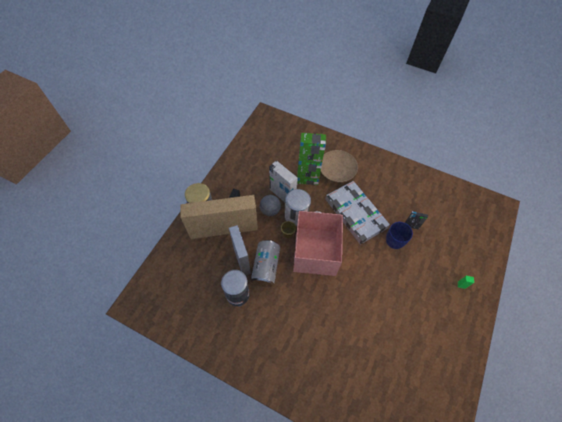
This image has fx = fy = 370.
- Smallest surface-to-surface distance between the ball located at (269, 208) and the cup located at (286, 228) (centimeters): 4.1
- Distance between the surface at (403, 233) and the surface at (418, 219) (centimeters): 6.4
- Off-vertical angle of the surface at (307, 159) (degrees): 0
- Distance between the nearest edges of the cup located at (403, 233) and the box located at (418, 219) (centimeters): 2.6
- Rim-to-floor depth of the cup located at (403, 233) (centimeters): 6.0
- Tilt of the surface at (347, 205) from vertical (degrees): 90
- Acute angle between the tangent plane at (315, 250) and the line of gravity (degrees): 90
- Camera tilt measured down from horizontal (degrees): 61
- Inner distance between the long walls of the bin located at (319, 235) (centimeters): 12.3
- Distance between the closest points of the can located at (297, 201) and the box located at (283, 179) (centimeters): 0.8
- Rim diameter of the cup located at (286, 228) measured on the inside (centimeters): 4.1
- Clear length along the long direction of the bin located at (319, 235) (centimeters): 14.2
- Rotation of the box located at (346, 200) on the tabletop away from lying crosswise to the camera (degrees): 59
